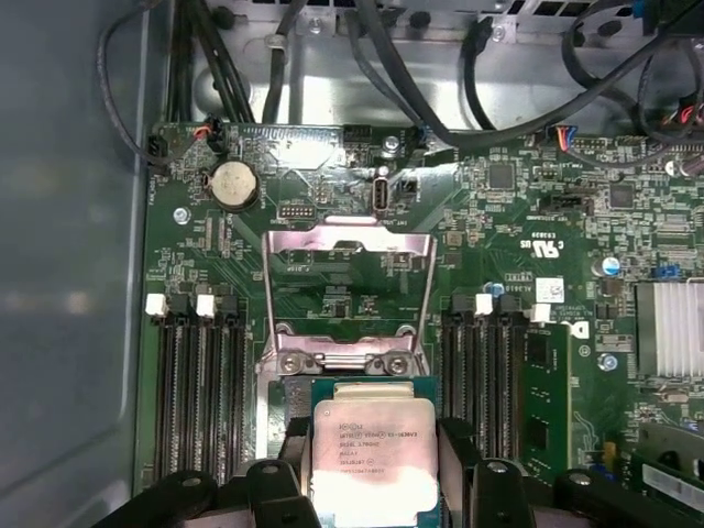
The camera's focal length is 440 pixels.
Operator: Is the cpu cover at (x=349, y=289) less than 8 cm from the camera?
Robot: no
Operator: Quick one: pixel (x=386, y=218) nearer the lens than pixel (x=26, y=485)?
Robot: no
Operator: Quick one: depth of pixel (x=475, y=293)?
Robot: 19.9 cm
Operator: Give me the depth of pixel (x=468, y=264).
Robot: 20.0 cm
